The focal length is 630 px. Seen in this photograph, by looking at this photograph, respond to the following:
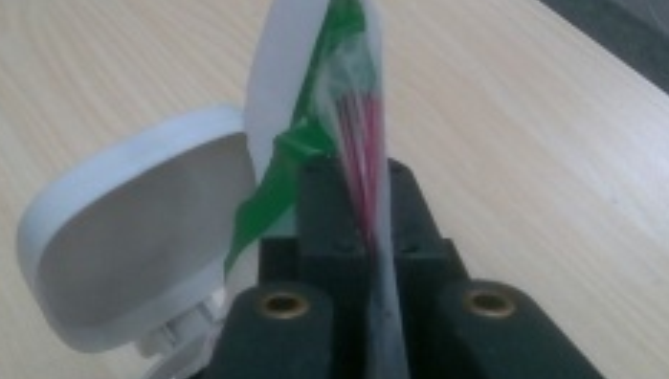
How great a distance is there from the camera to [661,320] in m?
0.352

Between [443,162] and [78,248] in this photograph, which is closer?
[78,248]

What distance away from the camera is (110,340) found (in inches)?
7.26

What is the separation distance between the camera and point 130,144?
5.61 inches

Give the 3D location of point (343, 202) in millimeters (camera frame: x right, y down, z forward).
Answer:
(1, 2, 93)

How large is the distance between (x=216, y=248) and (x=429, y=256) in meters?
0.129

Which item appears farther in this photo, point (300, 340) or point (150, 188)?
point (150, 188)

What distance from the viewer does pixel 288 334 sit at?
0.217 ft

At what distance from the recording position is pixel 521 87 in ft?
1.436

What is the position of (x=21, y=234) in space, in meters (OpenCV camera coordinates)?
(-0.072, 0.010, 0.138)

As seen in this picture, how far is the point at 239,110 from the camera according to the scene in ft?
0.525

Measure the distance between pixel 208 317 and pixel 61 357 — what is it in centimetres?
12.7

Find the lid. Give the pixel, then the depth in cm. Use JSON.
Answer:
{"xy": [142, 231], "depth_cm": 15.9}

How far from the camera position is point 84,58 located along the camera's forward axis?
39.1cm

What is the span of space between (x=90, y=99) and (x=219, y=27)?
0.343 feet

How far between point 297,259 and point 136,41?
1.195ft

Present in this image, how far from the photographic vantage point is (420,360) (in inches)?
3.04
